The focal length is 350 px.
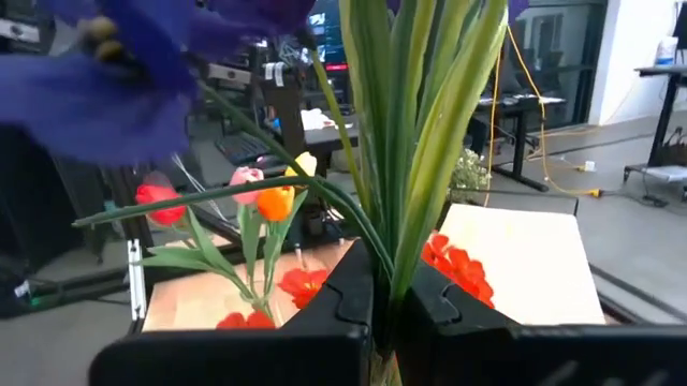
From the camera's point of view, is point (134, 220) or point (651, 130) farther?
point (651, 130)

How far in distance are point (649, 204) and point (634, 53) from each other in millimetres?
2881

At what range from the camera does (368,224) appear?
8.6 cm

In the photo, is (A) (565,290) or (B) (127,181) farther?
(B) (127,181)

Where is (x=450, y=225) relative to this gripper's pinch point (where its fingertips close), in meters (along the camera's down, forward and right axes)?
(0.036, 0.452, 0.152)

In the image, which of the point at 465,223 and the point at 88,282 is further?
the point at 88,282

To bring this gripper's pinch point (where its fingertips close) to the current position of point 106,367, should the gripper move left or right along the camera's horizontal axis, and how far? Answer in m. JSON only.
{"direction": "left", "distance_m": 0.035}

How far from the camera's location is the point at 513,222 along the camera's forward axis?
0.556 m

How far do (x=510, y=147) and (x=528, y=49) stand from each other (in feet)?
5.394

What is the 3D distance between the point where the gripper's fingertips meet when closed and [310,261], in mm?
678

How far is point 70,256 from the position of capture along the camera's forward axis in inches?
98.41

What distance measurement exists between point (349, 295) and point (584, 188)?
11.659 ft

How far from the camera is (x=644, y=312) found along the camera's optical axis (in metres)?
1.697

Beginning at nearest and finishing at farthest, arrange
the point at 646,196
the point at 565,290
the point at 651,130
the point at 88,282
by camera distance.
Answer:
the point at 565,290, the point at 88,282, the point at 646,196, the point at 651,130

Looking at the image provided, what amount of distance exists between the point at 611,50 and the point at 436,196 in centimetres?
583.3

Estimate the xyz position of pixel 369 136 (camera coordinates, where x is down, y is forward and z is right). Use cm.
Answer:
(-1.4, 8.8, 0.5)

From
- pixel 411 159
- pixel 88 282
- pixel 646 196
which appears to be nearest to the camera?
pixel 411 159

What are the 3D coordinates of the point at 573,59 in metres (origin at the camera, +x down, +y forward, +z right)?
(-1.767, 4.550, 2.973)

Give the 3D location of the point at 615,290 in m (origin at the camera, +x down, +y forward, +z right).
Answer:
(0.531, 1.855, 1.440)

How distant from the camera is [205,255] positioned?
15.39 inches

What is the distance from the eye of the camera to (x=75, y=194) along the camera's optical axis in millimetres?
2307

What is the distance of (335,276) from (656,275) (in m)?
2.577

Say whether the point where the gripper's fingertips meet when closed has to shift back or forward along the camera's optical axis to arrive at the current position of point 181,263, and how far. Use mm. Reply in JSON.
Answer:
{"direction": "forward", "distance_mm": 287}

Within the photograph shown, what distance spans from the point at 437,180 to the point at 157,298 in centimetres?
74.6

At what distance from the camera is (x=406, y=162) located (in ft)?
0.284

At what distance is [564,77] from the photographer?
15.138 ft

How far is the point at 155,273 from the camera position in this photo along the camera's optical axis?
71.6 cm
